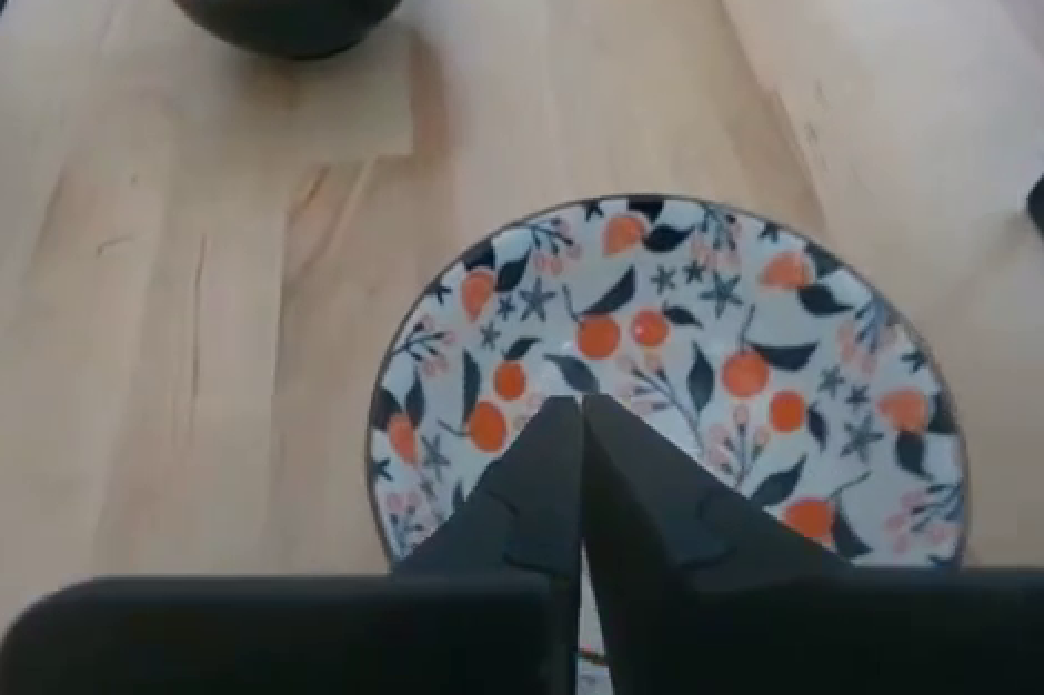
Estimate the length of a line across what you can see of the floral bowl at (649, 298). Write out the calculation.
Physical size: about 11.8 cm
Edge pixels: (379, 375), (943, 383)
Size in pixels = sqrt((943 - 379)^2 + (383 - 375)^2) = 564 px
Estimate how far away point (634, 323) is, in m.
0.198
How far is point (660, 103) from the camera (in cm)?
28.1
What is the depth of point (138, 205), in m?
0.266
